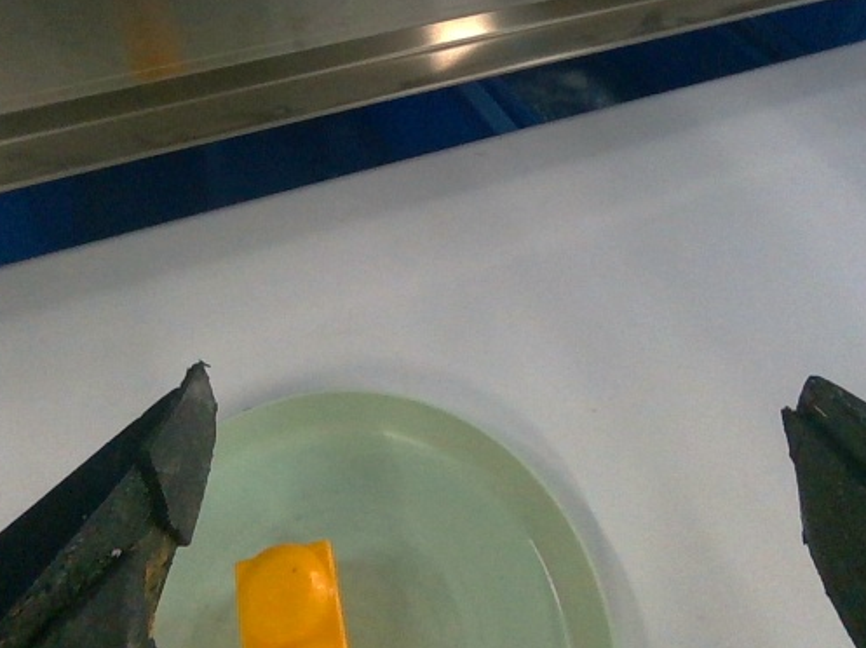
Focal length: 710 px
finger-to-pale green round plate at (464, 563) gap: 18cm.
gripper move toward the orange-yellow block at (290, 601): 5cm left, 11cm down, 4cm forward.
